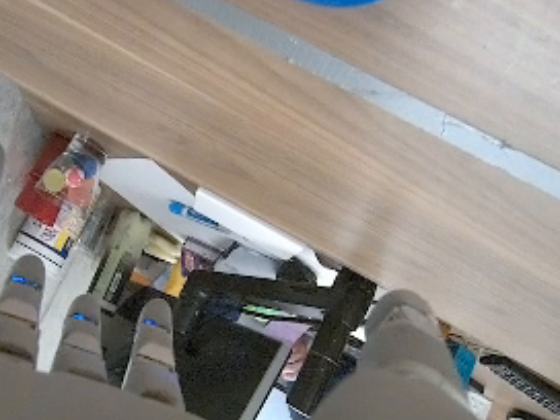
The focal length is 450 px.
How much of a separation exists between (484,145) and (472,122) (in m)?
0.018

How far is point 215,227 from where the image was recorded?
2.394 ft

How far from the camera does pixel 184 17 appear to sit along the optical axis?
27.1cm

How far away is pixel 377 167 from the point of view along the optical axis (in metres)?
0.326

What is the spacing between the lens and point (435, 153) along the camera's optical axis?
0.289 metres

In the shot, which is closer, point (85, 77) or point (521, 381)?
point (85, 77)

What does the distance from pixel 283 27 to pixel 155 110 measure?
0.169 meters

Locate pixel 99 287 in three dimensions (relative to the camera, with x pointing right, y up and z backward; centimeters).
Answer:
(-37.7, -14.8, -88.9)

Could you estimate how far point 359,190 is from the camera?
358mm

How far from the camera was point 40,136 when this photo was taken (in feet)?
2.544

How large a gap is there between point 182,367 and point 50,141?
1.453 feet

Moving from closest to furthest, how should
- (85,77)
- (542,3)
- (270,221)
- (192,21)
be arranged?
(542,3) < (192,21) < (85,77) < (270,221)

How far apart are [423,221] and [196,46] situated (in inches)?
7.65

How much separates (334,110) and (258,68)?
0.050 meters

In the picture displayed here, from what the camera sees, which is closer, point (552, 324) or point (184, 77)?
point (184, 77)

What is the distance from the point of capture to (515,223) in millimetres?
317

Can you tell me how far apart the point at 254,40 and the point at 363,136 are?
0.283 ft

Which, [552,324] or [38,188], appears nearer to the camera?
[552,324]

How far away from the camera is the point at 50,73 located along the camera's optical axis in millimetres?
404

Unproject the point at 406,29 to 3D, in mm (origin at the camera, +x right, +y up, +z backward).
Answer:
(50, 70, -225)

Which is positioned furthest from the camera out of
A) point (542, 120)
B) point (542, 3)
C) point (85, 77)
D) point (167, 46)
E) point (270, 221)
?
point (270, 221)

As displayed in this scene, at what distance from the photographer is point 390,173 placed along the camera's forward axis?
32.5 centimetres

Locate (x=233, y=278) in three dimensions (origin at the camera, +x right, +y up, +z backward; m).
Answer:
(-0.069, -0.091, -0.647)
